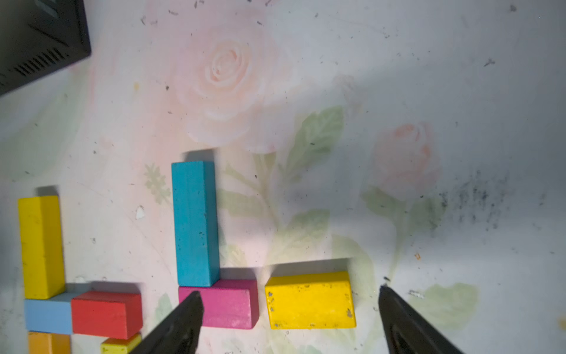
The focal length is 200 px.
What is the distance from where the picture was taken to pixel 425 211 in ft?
0.43

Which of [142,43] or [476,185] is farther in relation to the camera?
[142,43]

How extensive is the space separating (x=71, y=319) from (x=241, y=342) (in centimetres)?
15.9

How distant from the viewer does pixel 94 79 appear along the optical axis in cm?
19.0

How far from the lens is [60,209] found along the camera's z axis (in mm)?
199

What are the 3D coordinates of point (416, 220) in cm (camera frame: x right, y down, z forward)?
(8.9, 2.4, 13.4)

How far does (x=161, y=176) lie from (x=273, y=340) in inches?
6.18

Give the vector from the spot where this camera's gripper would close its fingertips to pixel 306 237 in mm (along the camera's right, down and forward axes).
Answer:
(16, -12, 54)

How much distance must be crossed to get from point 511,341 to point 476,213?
0.08 meters

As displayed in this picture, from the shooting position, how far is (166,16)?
173 millimetres

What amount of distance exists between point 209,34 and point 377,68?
0.14 m

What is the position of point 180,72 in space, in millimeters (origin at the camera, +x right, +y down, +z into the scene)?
(-89, -87, 170)

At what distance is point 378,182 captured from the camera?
138mm

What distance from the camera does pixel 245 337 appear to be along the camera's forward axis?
161 millimetres

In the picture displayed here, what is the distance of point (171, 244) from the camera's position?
0.17 metres

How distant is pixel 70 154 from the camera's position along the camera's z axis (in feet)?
0.65

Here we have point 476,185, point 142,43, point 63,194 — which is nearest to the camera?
point 476,185

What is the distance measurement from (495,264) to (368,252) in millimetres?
75

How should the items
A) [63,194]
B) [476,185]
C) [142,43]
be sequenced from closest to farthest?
[476,185], [142,43], [63,194]

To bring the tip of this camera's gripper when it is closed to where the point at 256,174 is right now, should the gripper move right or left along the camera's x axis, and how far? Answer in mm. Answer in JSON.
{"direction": "left", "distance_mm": 23}

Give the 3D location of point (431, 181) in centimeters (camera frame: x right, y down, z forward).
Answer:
(9.8, 0.0, 13.2)

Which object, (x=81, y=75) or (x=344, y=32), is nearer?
(x=344, y=32)

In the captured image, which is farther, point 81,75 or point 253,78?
point 81,75

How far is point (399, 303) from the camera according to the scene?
0.261 ft

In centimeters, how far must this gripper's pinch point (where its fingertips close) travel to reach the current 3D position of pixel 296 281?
4.8

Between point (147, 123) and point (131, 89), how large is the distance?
3.5 centimetres

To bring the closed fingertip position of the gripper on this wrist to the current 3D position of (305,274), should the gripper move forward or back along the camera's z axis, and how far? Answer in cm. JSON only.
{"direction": "forward", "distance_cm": 5.4}
